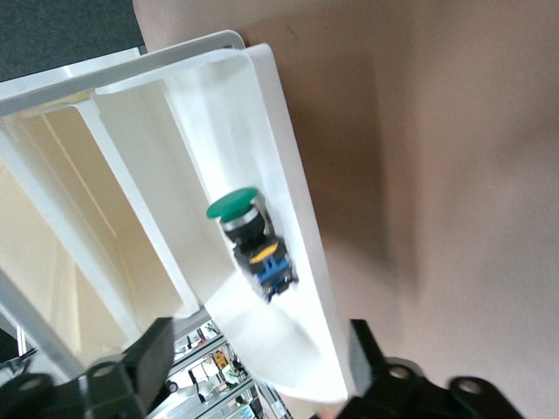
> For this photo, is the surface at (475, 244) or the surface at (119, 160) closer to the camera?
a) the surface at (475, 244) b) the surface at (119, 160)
a
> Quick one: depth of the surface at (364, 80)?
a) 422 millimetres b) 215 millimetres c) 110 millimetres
b
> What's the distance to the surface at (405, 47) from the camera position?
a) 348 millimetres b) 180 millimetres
b
